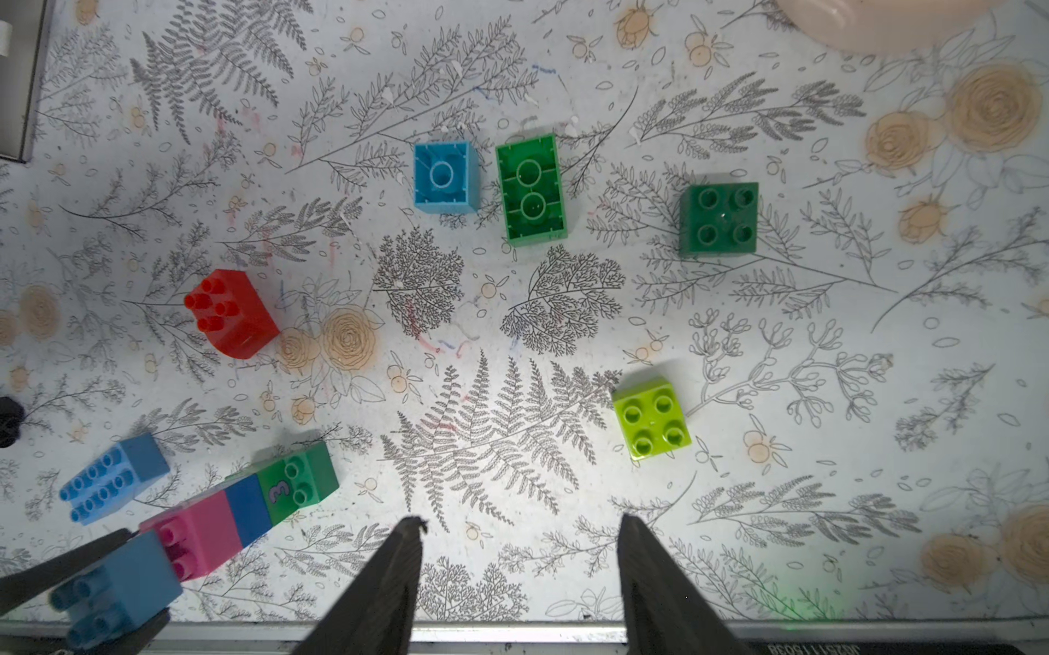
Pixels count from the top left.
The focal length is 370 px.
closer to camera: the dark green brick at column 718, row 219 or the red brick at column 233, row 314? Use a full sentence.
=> Between the dark green brick at column 718, row 219 and the red brick at column 233, row 314, the one closer to the camera is the dark green brick.
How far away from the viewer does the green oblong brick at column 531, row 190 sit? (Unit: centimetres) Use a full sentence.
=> The distance between the lens and the green oblong brick at column 531, row 190 is 19.6cm.
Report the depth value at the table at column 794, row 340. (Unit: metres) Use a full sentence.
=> The distance between the lens and the table at column 794, row 340 is 0.196m.
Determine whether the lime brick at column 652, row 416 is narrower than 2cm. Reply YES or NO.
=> NO
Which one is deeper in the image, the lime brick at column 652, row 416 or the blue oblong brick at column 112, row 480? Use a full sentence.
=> Between the lime brick at column 652, row 416 and the blue oblong brick at column 112, row 480, the one that lies farther from the camera is the blue oblong brick.
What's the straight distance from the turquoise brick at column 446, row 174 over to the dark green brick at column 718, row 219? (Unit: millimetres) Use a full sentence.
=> The vector from the turquoise brick at column 446, row 174 to the dark green brick at column 718, row 219 has a length of 143mm.
